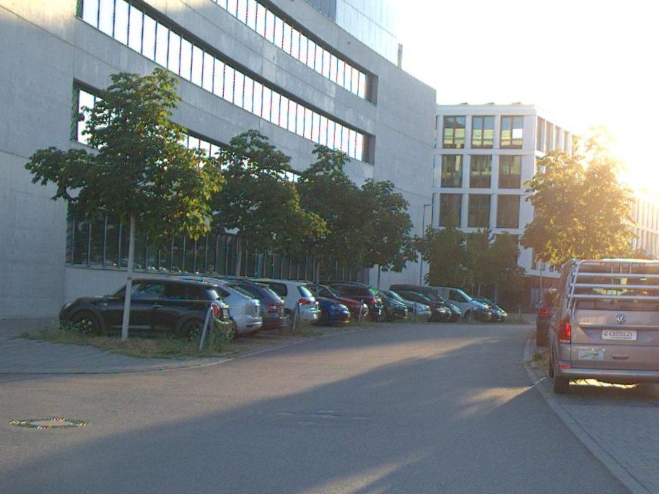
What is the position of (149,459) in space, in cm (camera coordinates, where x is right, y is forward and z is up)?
(-160, 1038, -179)

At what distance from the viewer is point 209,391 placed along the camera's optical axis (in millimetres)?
16800

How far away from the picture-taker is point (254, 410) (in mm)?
14277

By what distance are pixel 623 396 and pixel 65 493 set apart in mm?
10557

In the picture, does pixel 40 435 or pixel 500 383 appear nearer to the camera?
pixel 40 435

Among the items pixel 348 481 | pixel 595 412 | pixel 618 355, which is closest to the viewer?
pixel 348 481

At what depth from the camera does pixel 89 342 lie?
80.0 feet

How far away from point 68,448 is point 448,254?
181ft

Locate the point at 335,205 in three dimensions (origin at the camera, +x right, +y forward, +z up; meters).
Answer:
(0.27, 45.24, 1.51)

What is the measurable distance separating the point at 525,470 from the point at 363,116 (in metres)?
59.6

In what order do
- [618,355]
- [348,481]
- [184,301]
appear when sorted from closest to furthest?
[348,481] < [618,355] < [184,301]

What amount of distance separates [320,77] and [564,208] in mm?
40866

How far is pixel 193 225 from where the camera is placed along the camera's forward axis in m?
25.0

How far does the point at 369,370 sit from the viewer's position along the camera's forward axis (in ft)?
70.7

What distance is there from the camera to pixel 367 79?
7028cm

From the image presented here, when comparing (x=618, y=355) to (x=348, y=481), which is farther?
(x=618, y=355)

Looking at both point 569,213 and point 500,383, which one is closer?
point 500,383

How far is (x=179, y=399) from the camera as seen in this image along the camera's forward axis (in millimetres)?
15342

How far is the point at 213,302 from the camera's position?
85.7 ft

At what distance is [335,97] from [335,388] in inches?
1864

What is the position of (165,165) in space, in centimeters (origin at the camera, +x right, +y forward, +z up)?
(-342, 2470, 163)

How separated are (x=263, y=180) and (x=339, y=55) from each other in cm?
3268

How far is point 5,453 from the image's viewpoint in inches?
419
